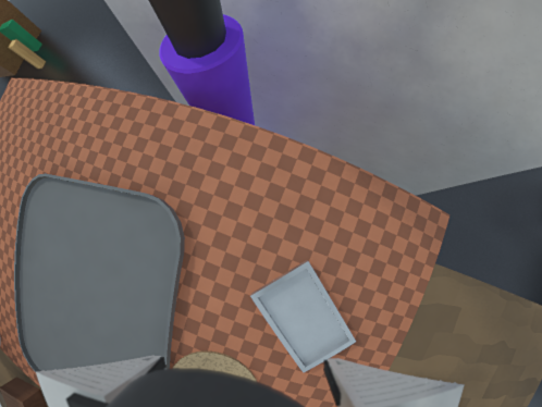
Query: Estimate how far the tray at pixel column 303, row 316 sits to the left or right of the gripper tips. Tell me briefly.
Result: Roughly 1.6 inches to the right.
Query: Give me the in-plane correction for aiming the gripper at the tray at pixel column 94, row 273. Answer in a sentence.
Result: Go 6.8 inches to the left and 0.8 inches up.
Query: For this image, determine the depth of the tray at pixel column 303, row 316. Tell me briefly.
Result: 8.9 inches.
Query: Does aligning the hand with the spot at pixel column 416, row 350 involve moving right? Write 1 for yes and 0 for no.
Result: 1
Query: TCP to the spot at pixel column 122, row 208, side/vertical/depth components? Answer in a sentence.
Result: Move the gripper 5.3 inches to the left, 3.3 inches up and 4.5 inches forward.
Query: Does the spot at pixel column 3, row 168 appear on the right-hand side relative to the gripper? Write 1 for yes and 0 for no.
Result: 0
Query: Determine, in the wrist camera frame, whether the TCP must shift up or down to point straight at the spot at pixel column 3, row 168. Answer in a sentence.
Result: Head up to aim at the spot at pixel column 3, row 168.
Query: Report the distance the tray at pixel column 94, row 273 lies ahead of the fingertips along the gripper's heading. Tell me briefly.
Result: 4.5 inches more.
